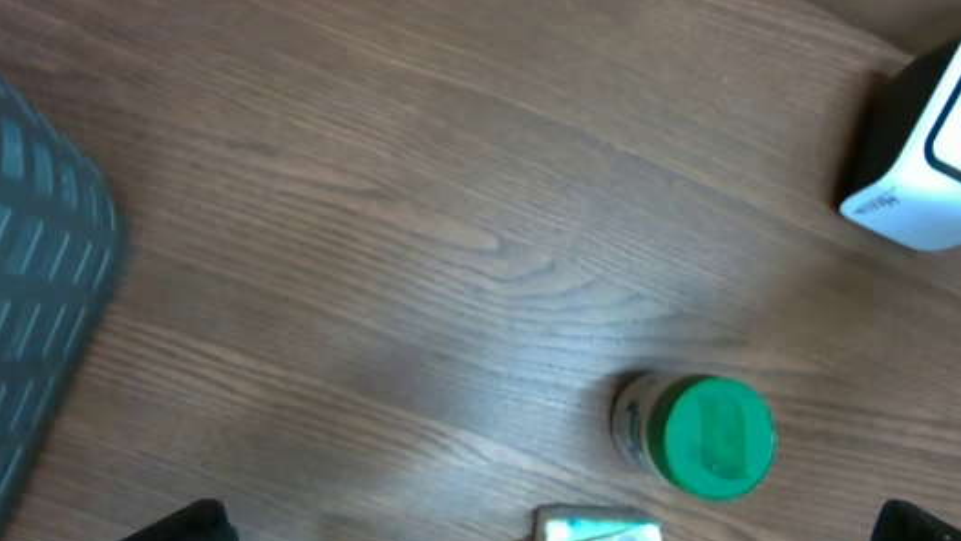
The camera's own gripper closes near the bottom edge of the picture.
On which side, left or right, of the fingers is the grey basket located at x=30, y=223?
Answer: left
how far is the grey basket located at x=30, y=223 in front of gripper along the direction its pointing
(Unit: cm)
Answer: 14.6
